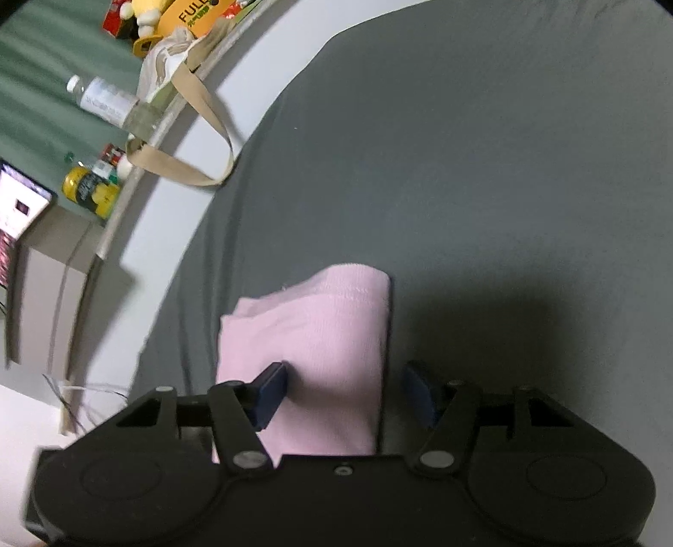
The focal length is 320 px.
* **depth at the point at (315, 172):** 30 cm.
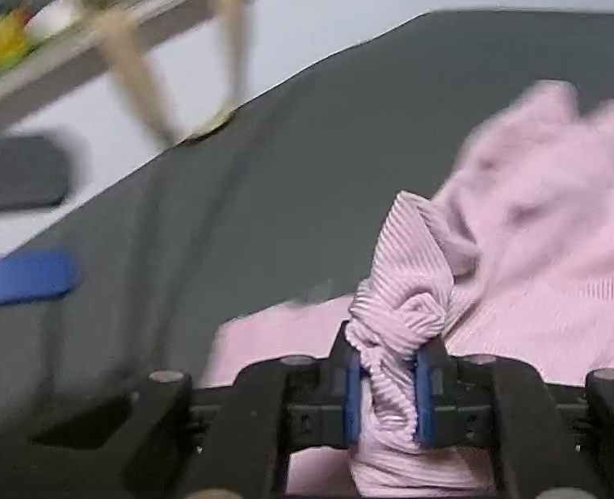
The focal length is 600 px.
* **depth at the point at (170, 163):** 59 cm.
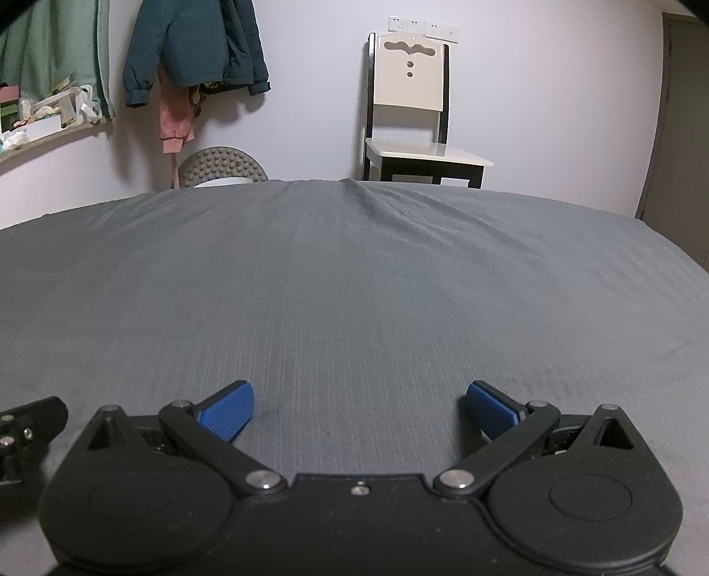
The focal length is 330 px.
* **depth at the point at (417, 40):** 105 cm.
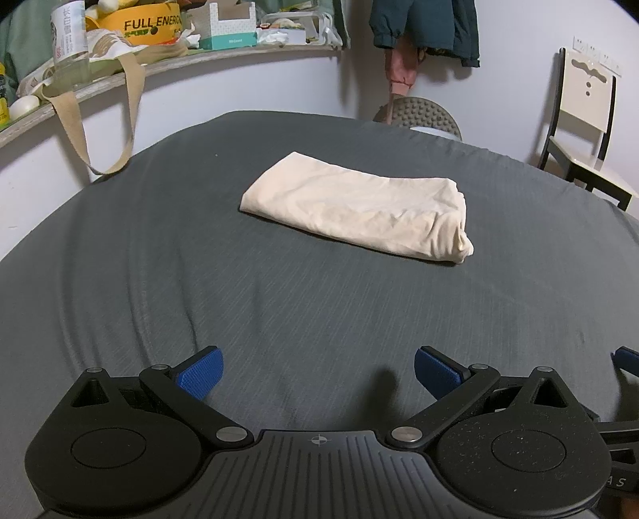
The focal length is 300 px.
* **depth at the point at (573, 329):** 20 cm.
